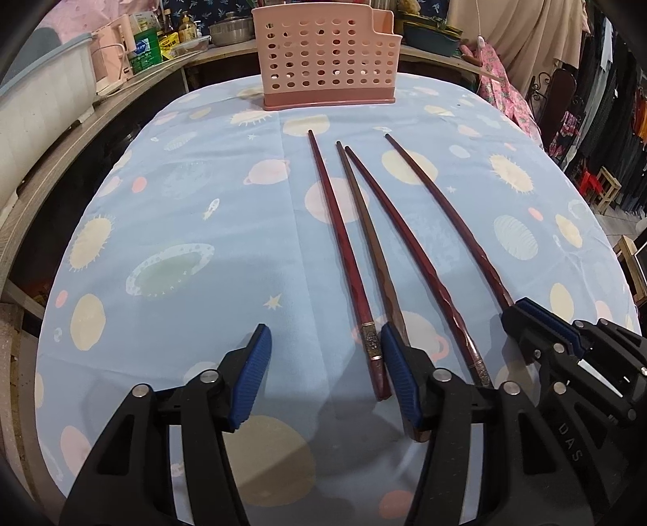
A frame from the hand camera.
### Give the depth of point x=259, y=213 relative to the camera. In centimeters, please.
17

### how far is it point x=248, y=335 to point x=217, y=384
In centimeters, please.
5

### Say the depth of point x=292, y=422. In centimeters, please.
10

### Depth reading at point x=525, y=357 (centimeters)?
10

### Tell me the distance from the viewpoint to point x=248, y=335. In centimeters, please.
12

### Of point x=269, y=336 and point x=318, y=180, which is a longer way from the camera?
point x=318, y=180

### Camera-to-point x=217, y=384 range (centimeters)?
7

